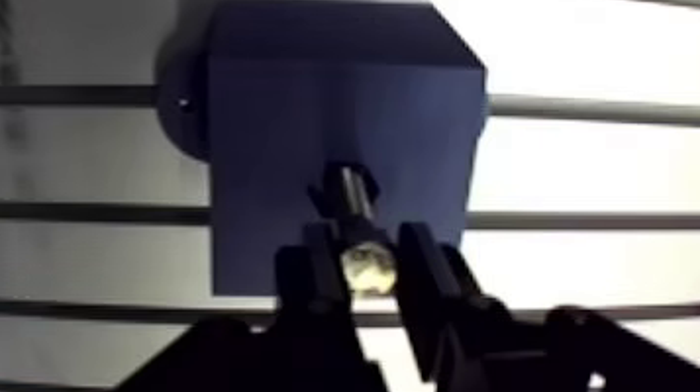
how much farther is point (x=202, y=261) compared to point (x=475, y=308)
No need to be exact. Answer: 16 centimeters
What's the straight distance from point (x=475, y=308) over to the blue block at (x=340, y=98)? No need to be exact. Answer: 8 centimeters
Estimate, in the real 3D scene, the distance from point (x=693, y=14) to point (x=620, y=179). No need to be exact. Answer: 7 centimeters
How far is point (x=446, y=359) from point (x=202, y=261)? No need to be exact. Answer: 18 centimeters
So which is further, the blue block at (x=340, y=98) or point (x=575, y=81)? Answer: point (x=575, y=81)
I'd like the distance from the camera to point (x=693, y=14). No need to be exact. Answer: 27 centimeters
